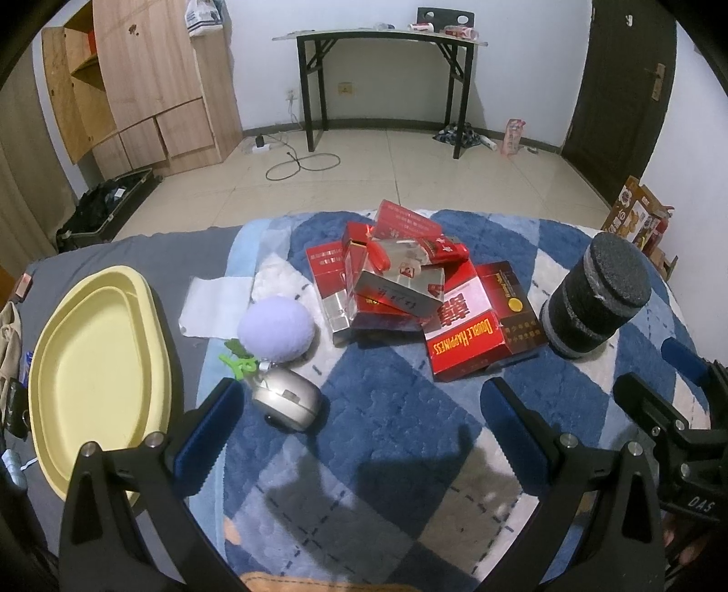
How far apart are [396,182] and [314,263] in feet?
3.52

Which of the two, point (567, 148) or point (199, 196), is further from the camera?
point (567, 148)

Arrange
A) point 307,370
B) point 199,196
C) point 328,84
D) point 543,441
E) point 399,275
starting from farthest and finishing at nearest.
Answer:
point 328,84, point 199,196, point 307,370, point 399,275, point 543,441

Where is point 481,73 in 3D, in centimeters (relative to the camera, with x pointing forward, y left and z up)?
(119.2, -74.4, 141.3)

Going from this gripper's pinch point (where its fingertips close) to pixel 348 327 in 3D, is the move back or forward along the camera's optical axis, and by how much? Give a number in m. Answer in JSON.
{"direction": "forward", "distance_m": 0.059}

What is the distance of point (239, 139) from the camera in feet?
4.78

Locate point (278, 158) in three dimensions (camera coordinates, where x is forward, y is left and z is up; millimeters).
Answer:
(1286, 436, 742)

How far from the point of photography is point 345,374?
0.19 metres

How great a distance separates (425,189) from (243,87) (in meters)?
1.31

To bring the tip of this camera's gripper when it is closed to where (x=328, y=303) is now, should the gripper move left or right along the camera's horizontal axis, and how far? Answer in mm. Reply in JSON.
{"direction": "left", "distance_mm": 24}

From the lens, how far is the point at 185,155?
120.7cm

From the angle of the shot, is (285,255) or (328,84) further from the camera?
(328,84)

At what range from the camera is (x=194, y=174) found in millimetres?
1260

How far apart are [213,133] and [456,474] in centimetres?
164.8

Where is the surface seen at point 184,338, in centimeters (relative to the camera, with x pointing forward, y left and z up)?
(21.1, 15.6, -3.3)

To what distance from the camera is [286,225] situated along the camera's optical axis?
0.27 metres

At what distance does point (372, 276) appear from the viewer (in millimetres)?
152

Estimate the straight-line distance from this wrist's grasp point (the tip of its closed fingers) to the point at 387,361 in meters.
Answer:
0.07

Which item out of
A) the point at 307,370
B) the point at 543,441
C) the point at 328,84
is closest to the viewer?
the point at 543,441

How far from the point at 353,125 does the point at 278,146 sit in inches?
19.72

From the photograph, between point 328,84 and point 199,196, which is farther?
point 328,84

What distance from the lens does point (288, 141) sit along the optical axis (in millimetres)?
1416

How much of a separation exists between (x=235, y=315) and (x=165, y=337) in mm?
77

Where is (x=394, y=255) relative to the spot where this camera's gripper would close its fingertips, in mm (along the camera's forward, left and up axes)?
(28, -19, 61)

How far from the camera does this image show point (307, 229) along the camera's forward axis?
10.58 inches

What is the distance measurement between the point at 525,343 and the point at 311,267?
17.0 centimetres

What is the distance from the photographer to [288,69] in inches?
47.12
